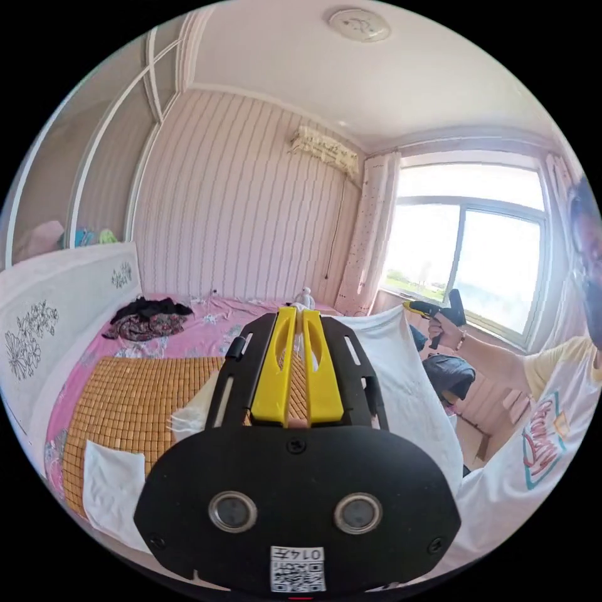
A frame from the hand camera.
Operator: Could you tell me how far apart point [372, 252] and point [281, 229] really are? Tell me briefly.
Robot: Close to 3.9 feet.
Operator: So how much further back is point [270, 293] than point [172, 270], then? Tell me briefly.
Robot: Around 2.1 feet, I think.
Operator: Please tell me the depth of point [195, 320] as seen from the camera. Tell me briefly.
Robot: Roughly 4.0 feet from the viewpoint.
Operator: farther from camera: point [212, 191] than point [404, 175]? True or false?
Robot: False.
Operator: Point [281, 229] — depth? Tell me briefly.
Robot: It's roughly 6.4 feet from the lens.
Operator: What's the z-distance of point [372, 252] from the camera? Tell me briefly.
Robot: Maybe 7.0 feet.
